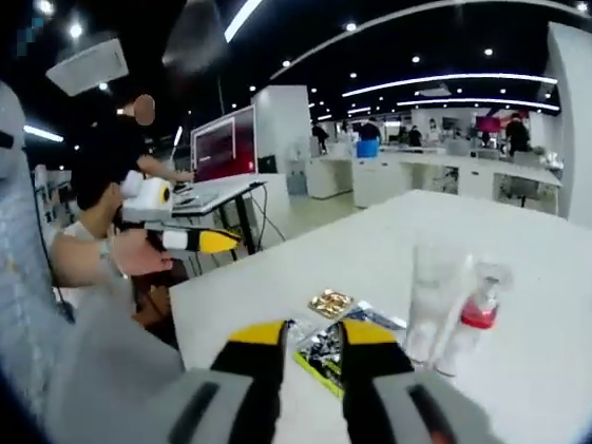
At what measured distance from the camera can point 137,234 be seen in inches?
10.12

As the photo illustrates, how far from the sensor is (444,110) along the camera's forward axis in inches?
157.64

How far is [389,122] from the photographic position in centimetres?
500.6

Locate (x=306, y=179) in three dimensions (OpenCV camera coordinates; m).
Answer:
(0.207, -0.841, 4.345)

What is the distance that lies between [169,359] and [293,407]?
0.704ft

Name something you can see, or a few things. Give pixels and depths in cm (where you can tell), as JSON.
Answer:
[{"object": "red-collared pump bottle", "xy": [472, 319], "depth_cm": 13.5}, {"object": "black sachet", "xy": [324, 358], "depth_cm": 26.9}, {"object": "gold sachet", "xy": [330, 303], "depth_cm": 38.4}, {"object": "clear bottle", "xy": [434, 287]}]

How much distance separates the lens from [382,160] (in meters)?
2.625

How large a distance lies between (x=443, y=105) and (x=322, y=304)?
231.69 inches

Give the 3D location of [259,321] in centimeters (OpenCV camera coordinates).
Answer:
(-6.8, 17.8, 36.6)

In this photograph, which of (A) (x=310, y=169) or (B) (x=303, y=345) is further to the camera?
(A) (x=310, y=169)

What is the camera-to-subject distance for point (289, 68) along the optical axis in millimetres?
3729

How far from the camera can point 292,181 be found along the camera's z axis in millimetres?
4676

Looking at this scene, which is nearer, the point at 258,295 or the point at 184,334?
the point at 184,334

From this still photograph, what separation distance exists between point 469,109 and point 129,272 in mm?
6068

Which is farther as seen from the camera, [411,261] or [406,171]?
[406,171]

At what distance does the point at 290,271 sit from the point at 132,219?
0.362 meters

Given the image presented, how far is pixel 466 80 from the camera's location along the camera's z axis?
123.72 inches

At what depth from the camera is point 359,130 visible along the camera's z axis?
184.66 inches
